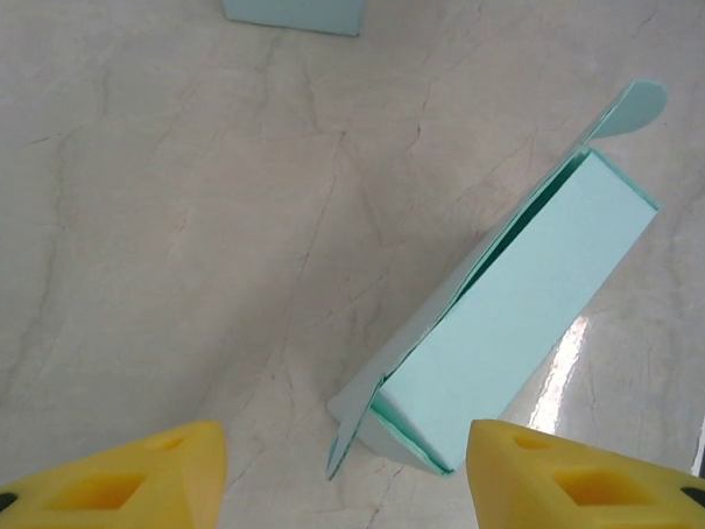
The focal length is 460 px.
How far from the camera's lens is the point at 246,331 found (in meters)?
0.264

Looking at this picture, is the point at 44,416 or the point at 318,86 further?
the point at 318,86

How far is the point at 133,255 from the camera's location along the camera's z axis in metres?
0.273

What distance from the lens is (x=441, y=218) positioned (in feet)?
0.997

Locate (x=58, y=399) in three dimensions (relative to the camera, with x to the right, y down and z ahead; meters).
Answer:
(-0.158, 0.072, 0.240)

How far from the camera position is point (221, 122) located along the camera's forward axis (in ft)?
1.035

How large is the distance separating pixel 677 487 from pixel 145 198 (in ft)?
0.969

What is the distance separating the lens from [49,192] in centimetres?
28.3

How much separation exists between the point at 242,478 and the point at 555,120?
0.322m

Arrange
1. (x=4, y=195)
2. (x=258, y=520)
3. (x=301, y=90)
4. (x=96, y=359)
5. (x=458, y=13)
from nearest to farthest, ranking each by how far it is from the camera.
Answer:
1. (x=258, y=520)
2. (x=96, y=359)
3. (x=4, y=195)
4. (x=301, y=90)
5. (x=458, y=13)

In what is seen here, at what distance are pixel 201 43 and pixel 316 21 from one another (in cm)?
8.8

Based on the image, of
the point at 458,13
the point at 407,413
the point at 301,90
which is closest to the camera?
the point at 407,413

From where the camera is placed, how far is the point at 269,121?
12.58 inches

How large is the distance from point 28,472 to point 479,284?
24.0 cm

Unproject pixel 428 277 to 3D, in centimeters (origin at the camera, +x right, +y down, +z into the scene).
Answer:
(4.7, 0.8, 28.7)

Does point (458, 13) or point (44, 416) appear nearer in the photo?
point (44, 416)

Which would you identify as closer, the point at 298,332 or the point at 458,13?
the point at 298,332

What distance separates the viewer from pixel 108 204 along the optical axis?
0.933 ft

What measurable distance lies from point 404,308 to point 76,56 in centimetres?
29.4

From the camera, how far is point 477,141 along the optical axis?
0.331 metres

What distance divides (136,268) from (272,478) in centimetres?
14.4

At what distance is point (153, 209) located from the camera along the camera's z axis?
28.6 centimetres

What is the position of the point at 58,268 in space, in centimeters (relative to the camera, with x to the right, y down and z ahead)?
(-17.4, 0.2, 26.6)
